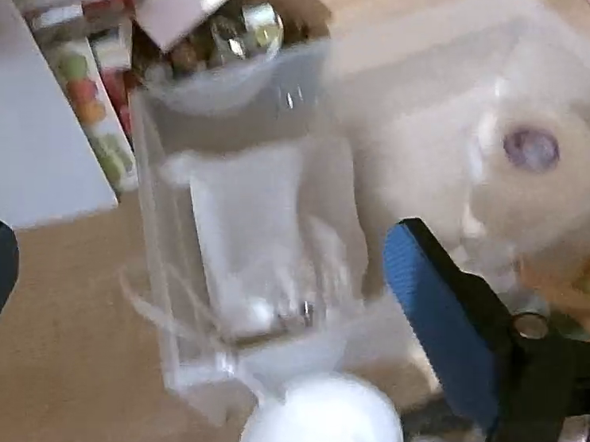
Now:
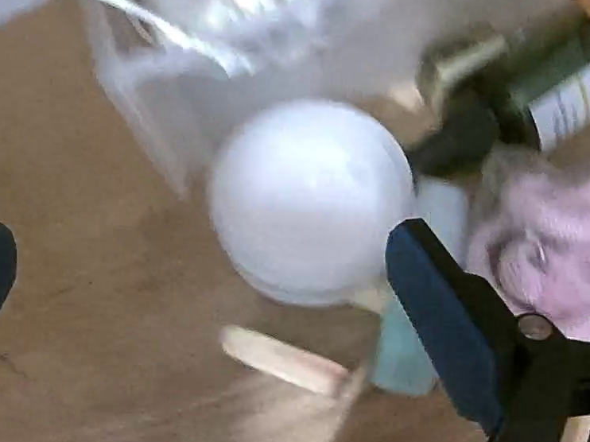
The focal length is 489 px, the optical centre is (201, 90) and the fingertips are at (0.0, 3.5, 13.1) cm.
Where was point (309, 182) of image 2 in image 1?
out of view
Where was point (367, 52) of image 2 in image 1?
[391, 334]
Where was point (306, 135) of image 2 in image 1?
[323, 407]
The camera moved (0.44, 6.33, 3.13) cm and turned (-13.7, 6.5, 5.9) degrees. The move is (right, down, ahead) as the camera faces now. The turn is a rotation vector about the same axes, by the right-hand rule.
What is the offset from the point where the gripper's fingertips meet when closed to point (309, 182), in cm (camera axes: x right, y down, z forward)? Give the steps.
Same point in image 1: out of view, so can't triangulate
Estimated depth ~ 14.6 cm
Right of the camera = (x - centre x) * depth / focal length = (309 - 201) * 14.6 / 489 = 3.2 cm
Down from the camera = (y - centre y) * depth / focal length = (182 - 90) * 14.6 / 489 = 2.7 cm
From the fingertips = (right, down, depth) - fingertips = (3.2, 2.7, 14.6) - (0.0, 3.5, 13.1) = (3.2, -0.8, 1.5) cm
Is that point where the fingertips would close? no
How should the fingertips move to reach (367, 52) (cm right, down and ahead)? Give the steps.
Same point in image 1: (391, 334)
Lens distortion: too large to triangulate
Estimated depth ~ 16.4 cm
Right of the camera ~ 5.8 cm
Down from the camera ~ -1.3 cm
From the fingertips = (right, down, depth) - fingertips = (5.8, -1.3, 16.4) - (0.0, 3.5, 13.1) = (5.8, -4.8, 3.3) cm
Is that point where the fingertips would close? no
